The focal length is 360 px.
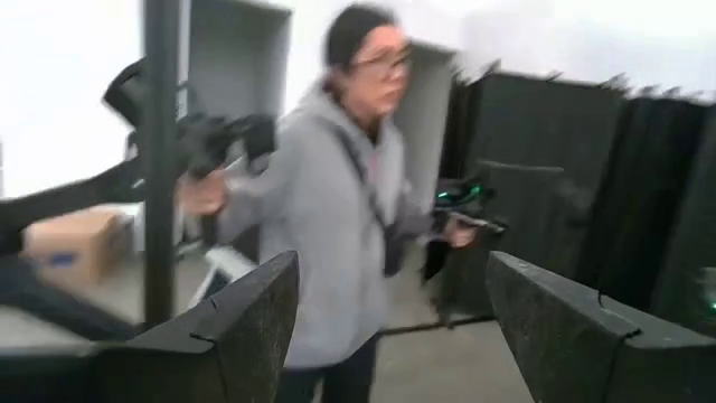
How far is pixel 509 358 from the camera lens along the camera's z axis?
2247mm

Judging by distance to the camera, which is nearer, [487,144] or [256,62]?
[487,144]

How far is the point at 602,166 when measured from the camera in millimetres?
2432

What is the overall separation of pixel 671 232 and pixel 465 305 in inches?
57.32

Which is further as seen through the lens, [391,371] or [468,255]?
[468,255]

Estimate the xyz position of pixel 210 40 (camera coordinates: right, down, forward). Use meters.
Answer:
(-1.413, -1.484, 3.311)

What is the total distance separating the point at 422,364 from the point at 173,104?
2.149 m

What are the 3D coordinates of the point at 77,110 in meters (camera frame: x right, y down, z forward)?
(-2.003, -0.644, 2.508)

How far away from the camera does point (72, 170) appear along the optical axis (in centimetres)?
257.4

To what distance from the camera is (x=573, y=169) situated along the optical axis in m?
2.397

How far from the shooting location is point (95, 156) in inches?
102.77

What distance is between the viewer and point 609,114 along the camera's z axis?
2377 millimetres

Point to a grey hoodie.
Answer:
[337,213]

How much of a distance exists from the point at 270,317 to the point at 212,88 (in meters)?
3.803

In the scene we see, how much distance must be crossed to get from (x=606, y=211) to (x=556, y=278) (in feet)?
9.564

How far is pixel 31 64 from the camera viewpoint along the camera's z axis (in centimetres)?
235.5

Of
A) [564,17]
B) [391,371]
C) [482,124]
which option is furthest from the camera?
[564,17]

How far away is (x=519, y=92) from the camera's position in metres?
2.278
